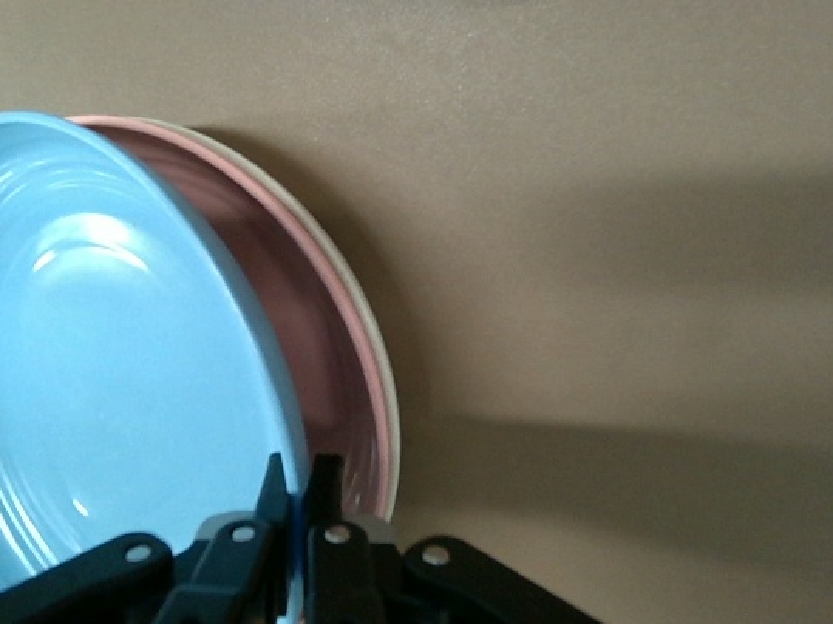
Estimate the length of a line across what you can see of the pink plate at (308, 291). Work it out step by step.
True size ≈ 12.7 cm
Edge pixels: (162, 124), (398, 461)
Size in the image = √((398 - 162)² + (461 - 124)²) = 411 px
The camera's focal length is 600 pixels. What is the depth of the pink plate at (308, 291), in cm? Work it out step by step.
Distance = focal length × true size / size in the image = 600 × 12.7 / 411 = 18.5 cm
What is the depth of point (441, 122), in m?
0.18
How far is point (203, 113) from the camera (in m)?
0.22
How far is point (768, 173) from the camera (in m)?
0.15
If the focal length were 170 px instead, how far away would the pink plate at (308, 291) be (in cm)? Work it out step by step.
Distance = focal length × true size / size in the image = 170 × 12.7 / 411 = 5.3 cm
